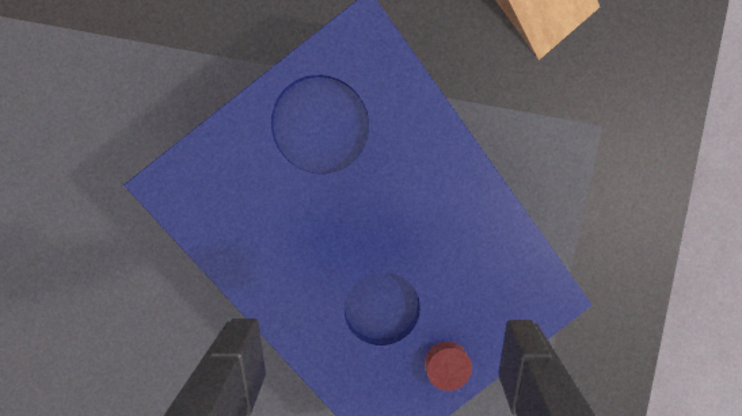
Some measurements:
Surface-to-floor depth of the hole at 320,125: 6 mm
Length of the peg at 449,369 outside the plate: 9 mm
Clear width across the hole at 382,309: 42 mm
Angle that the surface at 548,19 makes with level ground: 17 degrees
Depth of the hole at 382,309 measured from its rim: 8 mm
